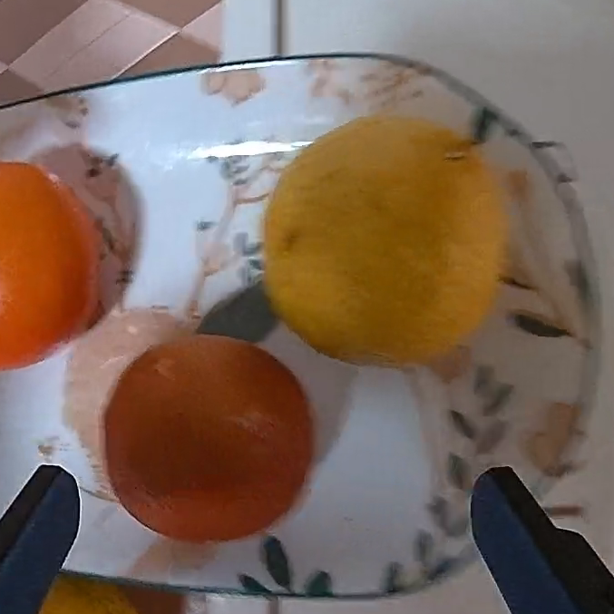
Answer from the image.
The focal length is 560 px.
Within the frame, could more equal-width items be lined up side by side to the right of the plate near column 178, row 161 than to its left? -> yes
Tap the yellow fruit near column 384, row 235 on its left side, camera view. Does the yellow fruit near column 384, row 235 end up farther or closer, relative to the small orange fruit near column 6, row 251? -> farther
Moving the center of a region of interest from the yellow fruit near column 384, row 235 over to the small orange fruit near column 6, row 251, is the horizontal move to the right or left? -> left
